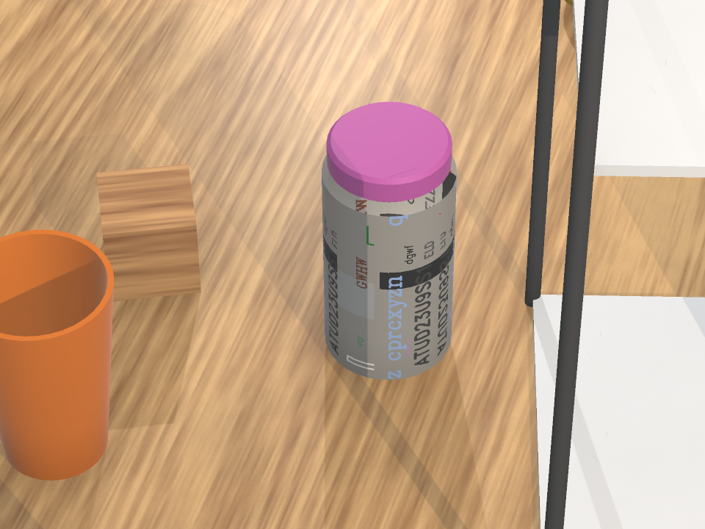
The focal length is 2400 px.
[request] What depth would a depth sensor at the camera report for point column 666, row 477 in m?
[reply] 1.175
[request] How far off is the cup at column 57, row 365 from the cube at column 150, row 231 in m?
[reply] 0.145
[request] distance camera the jar at column 388, row 240
In m, please.
[reply] 1.155
[request] What's the range from the camera to the cup at column 57, row 365 in m?
[reply] 1.116
[request] How much more distant from the viewpoint is the cube at column 150, row 231 than point column 582, row 54 in m?
[reply] 0.384
[request] Depth reading at point column 215, row 182 in m?
[reply] 1.341
[request] Compute the depth of point column 348, row 230 in camera coordinates. In m, please.
[reply] 1.159
